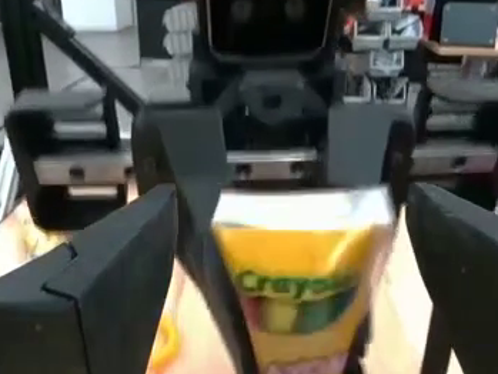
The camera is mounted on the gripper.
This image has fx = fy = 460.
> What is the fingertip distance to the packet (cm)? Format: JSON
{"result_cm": 1.7}
